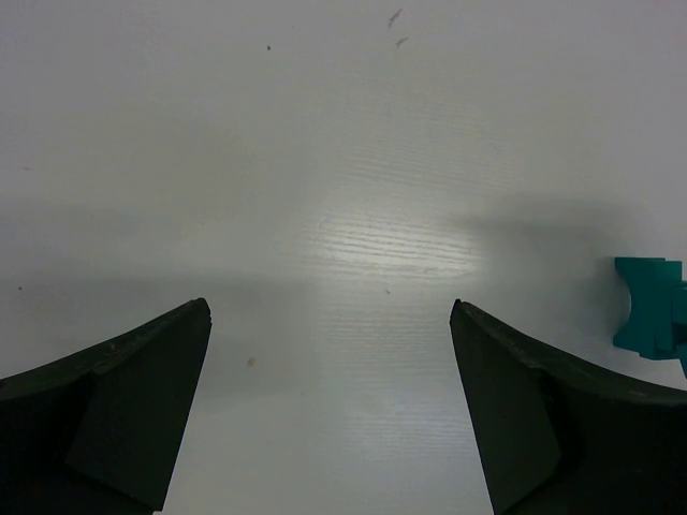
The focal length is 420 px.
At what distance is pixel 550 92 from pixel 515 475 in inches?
12.68

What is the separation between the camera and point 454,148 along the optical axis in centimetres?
31.3

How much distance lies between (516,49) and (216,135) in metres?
0.237

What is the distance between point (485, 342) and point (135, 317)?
228 millimetres

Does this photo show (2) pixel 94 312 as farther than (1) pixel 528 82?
No

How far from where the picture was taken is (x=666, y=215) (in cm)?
36.0

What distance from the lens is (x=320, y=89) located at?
289 mm

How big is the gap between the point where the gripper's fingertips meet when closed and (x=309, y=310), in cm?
14.3

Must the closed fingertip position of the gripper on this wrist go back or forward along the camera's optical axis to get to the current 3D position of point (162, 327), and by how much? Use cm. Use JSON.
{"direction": "back", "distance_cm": 3.5}

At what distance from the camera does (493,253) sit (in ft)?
1.056

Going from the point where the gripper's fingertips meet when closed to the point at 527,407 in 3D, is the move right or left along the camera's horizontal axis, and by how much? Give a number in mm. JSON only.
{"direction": "right", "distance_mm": 45}

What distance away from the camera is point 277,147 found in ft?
0.929

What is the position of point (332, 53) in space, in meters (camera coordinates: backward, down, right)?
(-0.291, -0.142, -0.011)

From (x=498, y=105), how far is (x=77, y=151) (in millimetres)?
294

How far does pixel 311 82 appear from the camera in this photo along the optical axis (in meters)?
0.288

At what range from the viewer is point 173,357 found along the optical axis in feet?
0.389

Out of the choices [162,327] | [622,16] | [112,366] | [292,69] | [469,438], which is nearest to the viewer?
[112,366]

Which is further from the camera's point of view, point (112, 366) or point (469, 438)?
point (469, 438)

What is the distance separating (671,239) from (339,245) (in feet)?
0.967

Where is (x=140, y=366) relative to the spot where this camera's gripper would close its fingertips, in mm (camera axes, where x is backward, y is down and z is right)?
(49, 7, -43)

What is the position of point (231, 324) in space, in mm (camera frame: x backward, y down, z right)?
(-278, 44, -77)

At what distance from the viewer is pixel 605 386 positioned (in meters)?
0.073

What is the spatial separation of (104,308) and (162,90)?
0.467 ft

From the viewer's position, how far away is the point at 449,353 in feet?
1.033

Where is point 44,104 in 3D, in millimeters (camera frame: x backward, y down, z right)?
(-251, -93, -183)

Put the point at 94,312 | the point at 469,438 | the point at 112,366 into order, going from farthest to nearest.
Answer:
the point at 469,438
the point at 94,312
the point at 112,366

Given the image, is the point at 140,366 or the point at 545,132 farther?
the point at 545,132
